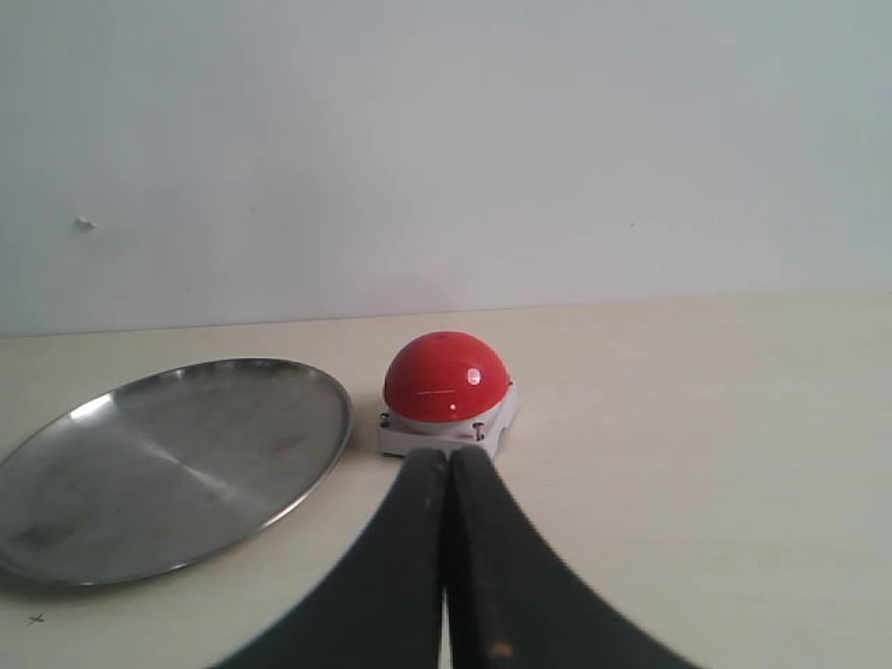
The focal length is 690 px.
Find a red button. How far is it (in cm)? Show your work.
Pixel: (443, 377)
Opposite edges: (386, 377), (508, 377)
Size in pixels = 508 − 386 = 122 px
Actual size ≈ 8.6 cm
Distance from the camera = focal length × actual size / size in pixels = 690 × 8.6 / 122 = 48.6 cm
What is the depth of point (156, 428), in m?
0.55
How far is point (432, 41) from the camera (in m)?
0.59
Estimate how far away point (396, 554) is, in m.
0.08
